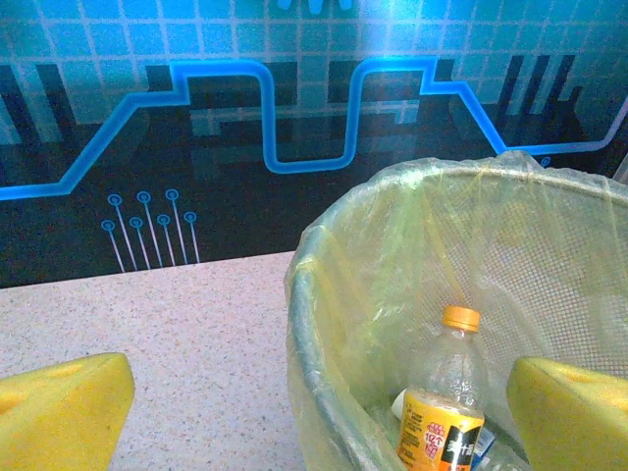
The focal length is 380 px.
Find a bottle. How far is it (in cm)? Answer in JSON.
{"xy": [447, 378], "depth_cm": 30.6}
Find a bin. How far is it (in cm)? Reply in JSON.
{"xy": [508, 237], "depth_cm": 29.5}
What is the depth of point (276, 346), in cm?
47.9
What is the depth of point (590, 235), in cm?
26.7
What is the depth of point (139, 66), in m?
0.42
